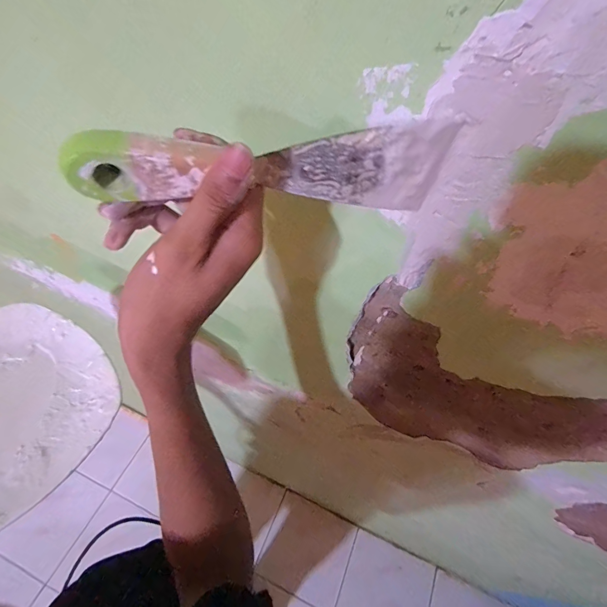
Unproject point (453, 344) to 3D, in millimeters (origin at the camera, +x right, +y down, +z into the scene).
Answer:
(146, 39, 340)

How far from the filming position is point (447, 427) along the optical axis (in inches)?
18.19

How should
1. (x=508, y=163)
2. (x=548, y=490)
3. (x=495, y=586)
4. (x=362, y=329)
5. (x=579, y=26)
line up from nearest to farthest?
(x=579, y=26)
(x=508, y=163)
(x=362, y=329)
(x=548, y=490)
(x=495, y=586)

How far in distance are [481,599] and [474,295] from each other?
55.06 inches

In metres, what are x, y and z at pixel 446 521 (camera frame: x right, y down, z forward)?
(0.499, 0.760, 1.217)

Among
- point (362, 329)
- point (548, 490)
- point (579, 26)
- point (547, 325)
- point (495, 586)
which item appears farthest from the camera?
point (495, 586)

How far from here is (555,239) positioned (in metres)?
0.220

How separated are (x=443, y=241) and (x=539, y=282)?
73 mm

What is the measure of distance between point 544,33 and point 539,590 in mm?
1408

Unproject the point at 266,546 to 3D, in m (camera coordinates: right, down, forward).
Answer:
(-0.133, 0.879, 1.260)

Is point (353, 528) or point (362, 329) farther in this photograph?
point (353, 528)

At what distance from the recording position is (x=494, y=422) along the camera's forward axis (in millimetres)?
412

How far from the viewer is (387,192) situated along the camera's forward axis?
0.724 ft

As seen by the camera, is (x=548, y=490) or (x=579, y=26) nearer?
(x=579, y=26)

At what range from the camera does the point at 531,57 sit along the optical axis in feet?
0.531

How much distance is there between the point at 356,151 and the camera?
19.3cm

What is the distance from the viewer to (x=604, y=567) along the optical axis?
87.3 centimetres

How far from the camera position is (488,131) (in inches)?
7.51

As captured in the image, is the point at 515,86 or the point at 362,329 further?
the point at 362,329

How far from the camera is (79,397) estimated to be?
381 mm

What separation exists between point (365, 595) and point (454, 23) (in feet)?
5.090

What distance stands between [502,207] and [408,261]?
0.259 ft
